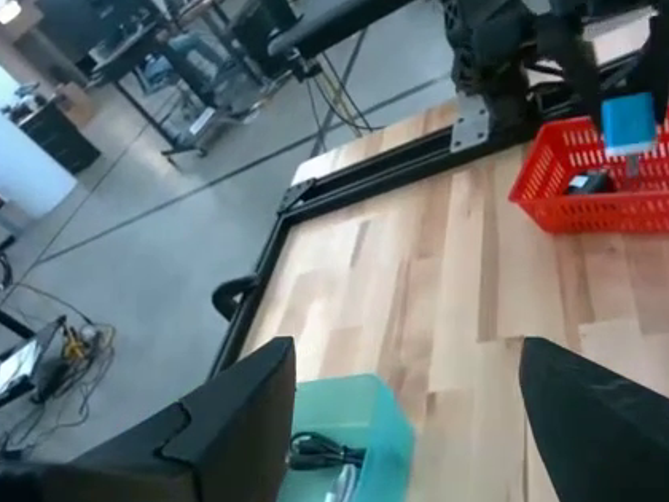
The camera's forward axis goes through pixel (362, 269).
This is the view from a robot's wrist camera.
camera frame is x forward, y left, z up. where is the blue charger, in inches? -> (14.5, -7.6, 4.2)
